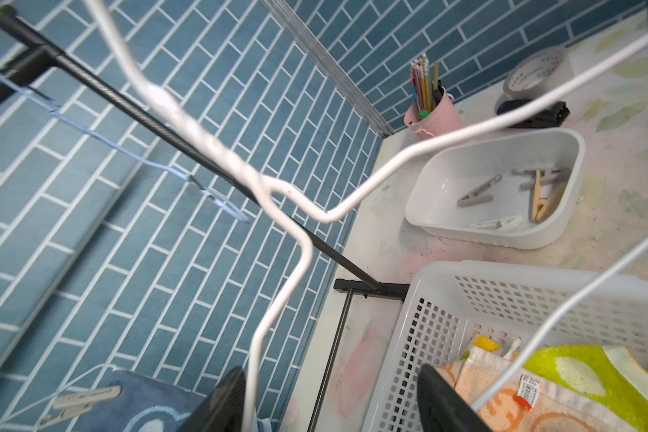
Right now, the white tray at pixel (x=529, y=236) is 33.3 centimeters from the gripper tips.
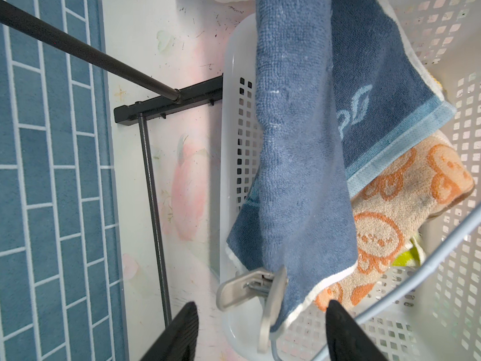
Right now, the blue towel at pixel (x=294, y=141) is 7.4 centimeters from the gripper tips.
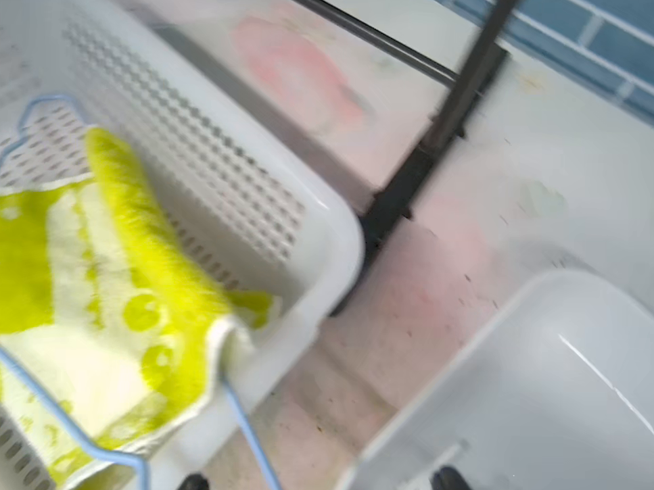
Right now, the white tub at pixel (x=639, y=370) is 29.7 centimeters from the gripper tips.
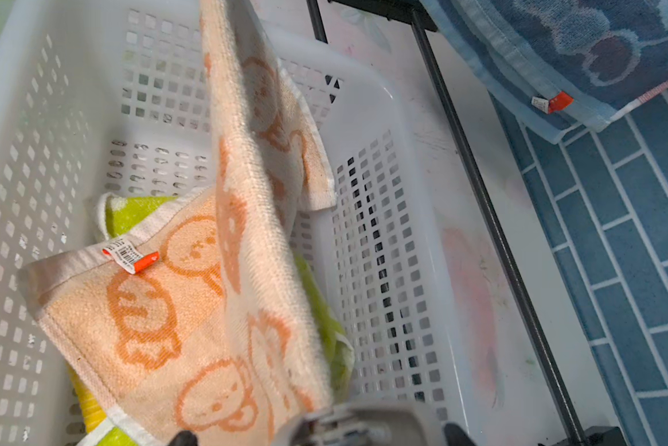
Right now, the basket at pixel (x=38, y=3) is 25.2 centimeters from the gripper tips.
